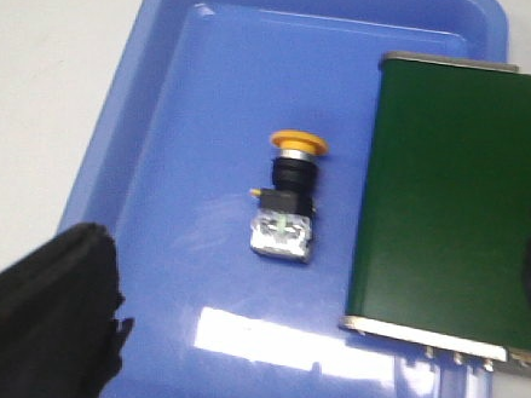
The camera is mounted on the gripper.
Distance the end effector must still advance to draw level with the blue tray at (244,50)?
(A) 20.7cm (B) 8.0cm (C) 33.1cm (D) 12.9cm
C

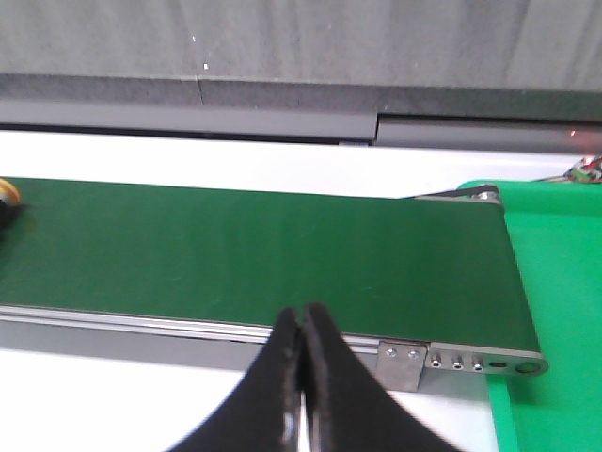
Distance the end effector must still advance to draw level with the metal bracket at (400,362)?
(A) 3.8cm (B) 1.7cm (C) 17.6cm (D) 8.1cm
C

